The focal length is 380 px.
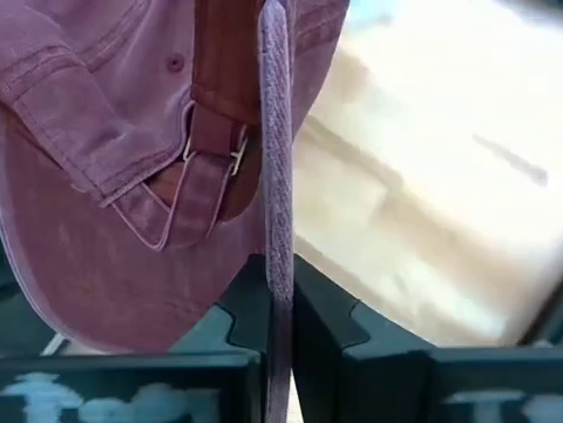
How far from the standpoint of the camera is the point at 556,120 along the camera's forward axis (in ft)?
1.180

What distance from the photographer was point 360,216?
13.97 inches

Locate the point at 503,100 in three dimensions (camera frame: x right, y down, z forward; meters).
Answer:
(0.202, -0.102, 0.368)

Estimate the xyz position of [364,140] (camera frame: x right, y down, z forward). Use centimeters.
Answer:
(7.7, -6.7, 37.0)

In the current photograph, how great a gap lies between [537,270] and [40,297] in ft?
1.189

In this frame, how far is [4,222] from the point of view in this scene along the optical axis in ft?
0.511

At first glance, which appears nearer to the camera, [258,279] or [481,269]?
[258,279]

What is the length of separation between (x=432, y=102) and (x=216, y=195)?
0.296 metres

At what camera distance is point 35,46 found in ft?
0.481

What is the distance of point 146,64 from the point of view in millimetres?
165

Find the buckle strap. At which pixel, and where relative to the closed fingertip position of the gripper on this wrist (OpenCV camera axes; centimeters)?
(214, 141), offset (-2.5, -4.4, 3.1)

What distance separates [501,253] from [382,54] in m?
0.214

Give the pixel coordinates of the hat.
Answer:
(279, 223)

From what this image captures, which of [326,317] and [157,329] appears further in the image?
[157,329]

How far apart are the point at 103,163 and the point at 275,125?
4.10 inches

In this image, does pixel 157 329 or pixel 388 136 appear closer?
pixel 157 329

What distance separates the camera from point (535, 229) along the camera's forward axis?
341 mm

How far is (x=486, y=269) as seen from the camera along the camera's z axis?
0.337 m

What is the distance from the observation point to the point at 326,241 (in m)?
0.353
